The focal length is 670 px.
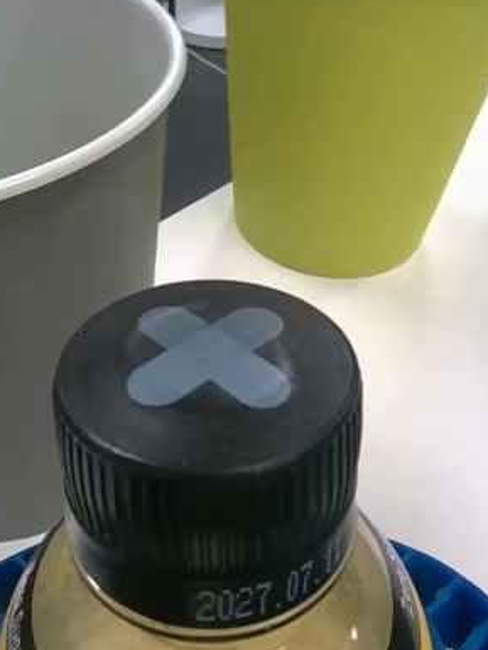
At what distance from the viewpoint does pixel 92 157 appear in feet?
0.636

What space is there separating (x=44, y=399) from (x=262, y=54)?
0.250m

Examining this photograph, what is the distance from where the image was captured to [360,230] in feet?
1.552

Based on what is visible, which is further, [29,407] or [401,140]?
[401,140]

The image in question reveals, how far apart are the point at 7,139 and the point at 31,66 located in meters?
0.045

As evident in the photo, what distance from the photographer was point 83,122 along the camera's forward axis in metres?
0.342

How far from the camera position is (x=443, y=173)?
0.463 meters

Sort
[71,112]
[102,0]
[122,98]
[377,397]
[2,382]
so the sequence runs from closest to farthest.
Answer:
[2,382] < [102,0] < [122,98] < [71,112] < [377,397]

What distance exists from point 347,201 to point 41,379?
0.268m

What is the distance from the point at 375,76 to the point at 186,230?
21.2 centimetres

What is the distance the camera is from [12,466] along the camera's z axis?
29.0cm

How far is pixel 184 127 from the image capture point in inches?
83.26

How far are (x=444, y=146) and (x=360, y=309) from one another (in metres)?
0.125

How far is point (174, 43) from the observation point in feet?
0.817

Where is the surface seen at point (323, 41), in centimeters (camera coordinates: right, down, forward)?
(4.3, -15.6, 36.7)

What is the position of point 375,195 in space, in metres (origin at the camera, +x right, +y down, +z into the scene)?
(0.088, -0.087, 0.448)

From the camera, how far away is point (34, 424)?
274 millimetres

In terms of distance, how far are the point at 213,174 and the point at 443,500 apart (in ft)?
5.494

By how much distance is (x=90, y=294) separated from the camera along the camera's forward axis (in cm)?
24.3

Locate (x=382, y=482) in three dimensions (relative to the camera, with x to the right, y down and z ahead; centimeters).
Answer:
(8.0, 9.1, 38.8)

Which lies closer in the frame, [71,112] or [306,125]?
[71,112]

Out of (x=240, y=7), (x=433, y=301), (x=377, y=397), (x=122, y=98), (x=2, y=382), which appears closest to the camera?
(x=2, y=382)
